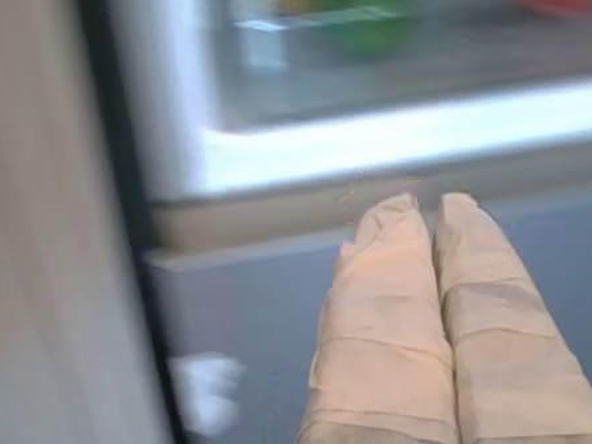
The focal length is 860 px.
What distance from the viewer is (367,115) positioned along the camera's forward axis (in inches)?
25.23

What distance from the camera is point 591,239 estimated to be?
0.688 metres

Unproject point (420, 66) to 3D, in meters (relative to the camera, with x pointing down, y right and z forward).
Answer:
(-0.114, 0.090, 0.636)

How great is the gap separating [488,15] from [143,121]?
263mm

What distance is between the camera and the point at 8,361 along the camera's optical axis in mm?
743

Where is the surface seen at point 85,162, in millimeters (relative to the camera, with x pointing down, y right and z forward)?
(-43, -153, 637)

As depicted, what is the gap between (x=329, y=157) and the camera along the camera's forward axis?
0.649m

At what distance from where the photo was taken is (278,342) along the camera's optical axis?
67.1cm

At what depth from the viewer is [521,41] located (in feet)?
2.153

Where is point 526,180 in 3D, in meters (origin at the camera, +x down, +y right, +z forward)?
(-0.032, 0.174, 0.651)

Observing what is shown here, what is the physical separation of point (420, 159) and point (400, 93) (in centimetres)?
5.7

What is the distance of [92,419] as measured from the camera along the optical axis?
810mm

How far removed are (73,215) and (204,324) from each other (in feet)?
0.422

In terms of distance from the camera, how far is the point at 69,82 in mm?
595

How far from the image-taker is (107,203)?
0.664 meters
